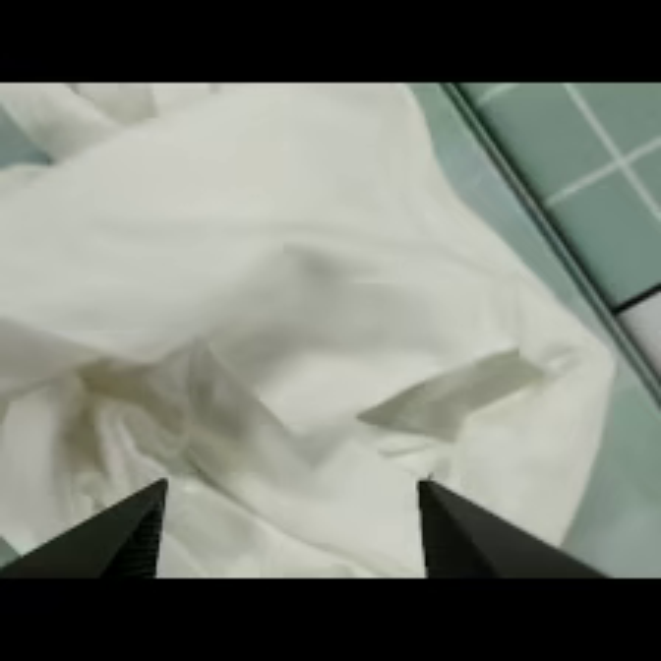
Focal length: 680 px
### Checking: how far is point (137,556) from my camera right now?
167 millimetres

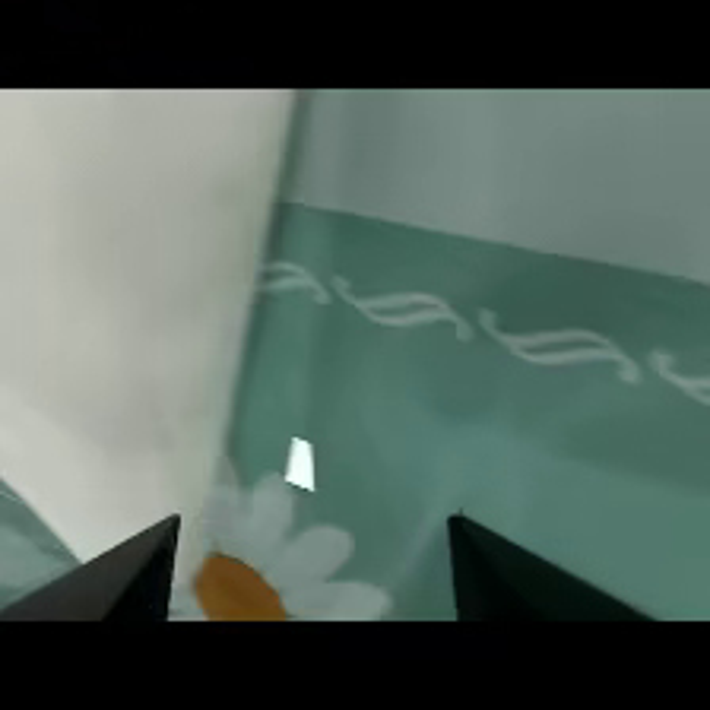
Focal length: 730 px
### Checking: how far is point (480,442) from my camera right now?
176 millimetres

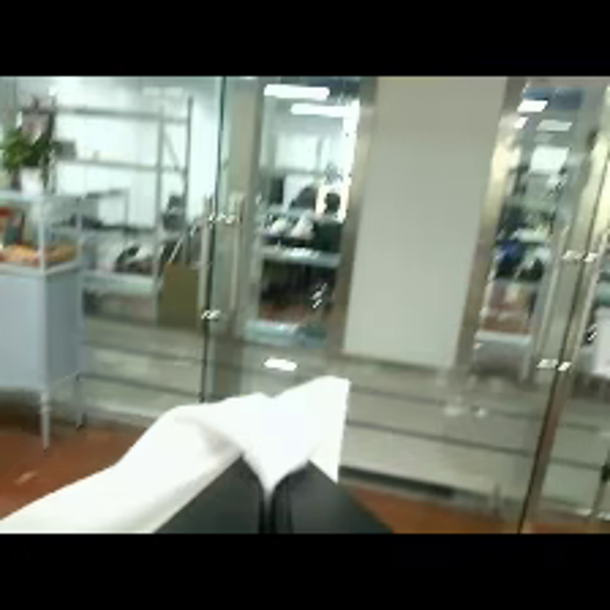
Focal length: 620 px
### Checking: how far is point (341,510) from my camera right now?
143 millimetres

